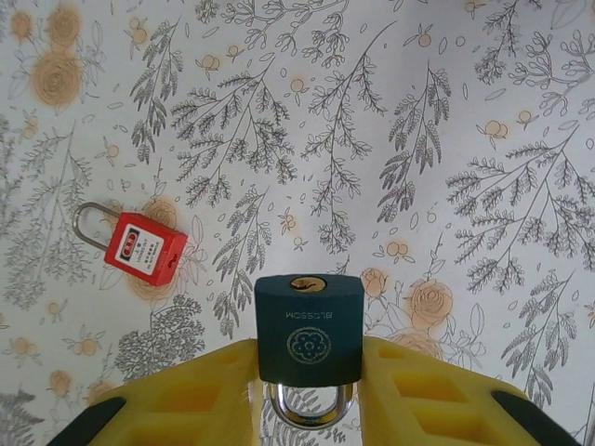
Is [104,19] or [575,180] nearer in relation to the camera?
[575,180]

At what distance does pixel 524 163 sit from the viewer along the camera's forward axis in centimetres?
22.8

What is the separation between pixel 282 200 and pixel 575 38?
211 mm

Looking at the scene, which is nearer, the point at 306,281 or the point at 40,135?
the point at 306,281

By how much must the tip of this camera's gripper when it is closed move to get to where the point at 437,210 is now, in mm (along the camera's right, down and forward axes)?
(88, -43, 143)

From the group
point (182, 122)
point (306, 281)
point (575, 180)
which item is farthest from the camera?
point (182, 122)

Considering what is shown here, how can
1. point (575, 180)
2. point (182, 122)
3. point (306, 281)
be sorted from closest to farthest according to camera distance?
1. point (306, 281)
2. point (575, 180)
3. point (182, 122)

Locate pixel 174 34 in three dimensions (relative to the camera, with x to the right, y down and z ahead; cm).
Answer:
(-9.4, -14.1, 26.8)

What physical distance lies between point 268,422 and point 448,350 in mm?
133

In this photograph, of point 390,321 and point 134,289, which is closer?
point 390,321

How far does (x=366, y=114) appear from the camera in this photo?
244mm

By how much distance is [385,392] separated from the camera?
2.55 inches

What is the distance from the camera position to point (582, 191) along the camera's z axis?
22.2 centimetres

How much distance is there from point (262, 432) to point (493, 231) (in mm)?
208

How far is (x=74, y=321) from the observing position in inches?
10.98

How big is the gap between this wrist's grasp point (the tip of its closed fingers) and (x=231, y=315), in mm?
175

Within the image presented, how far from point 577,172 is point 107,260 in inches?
12.39

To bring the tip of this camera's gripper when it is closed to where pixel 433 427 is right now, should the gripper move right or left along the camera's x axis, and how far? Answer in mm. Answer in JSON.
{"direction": "right", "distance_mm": 20}

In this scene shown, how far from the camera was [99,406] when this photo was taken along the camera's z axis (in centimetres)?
6.3

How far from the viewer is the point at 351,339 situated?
0.081m

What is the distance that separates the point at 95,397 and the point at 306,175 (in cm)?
23.4

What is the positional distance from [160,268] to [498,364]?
23.1 centimetres

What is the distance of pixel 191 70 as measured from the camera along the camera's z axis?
0.871 feet

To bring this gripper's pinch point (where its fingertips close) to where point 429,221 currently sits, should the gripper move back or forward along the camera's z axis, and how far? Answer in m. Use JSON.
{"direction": "forward", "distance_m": 0.143}

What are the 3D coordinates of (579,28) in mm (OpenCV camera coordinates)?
(174, -122, 224)

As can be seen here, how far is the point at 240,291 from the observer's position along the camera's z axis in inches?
10.14

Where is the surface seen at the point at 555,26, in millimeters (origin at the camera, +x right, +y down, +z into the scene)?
(160, -124, 226)
